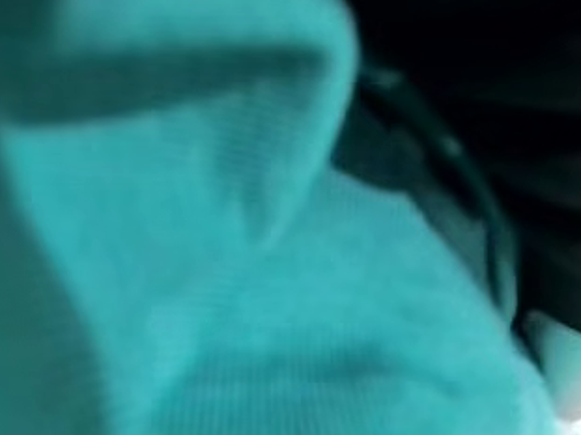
depth from camera for the teal cloth at (45, 402)
In m, please.
~0.049 m
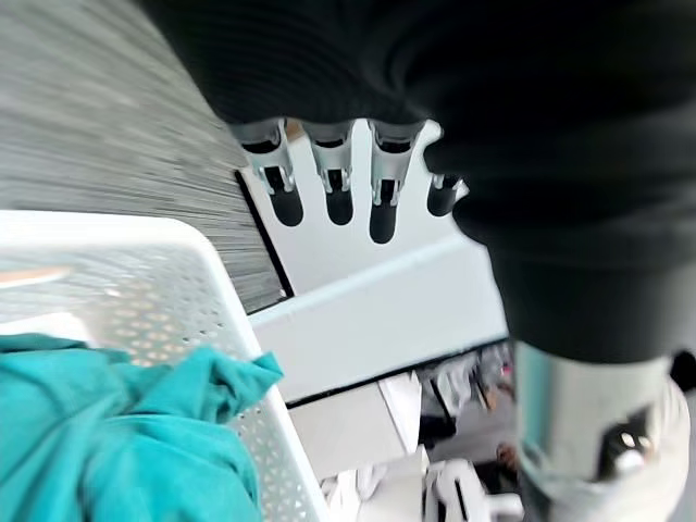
depth from camera for the teal cloth at (98, 425)
In m, please.
~0.151 m
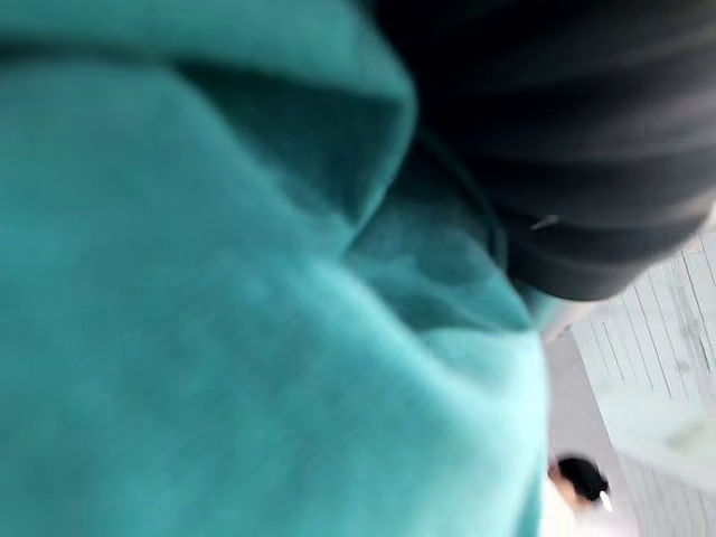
depth from camera for the teal cloth at (224, 336)
In m, please.
~0.049 m
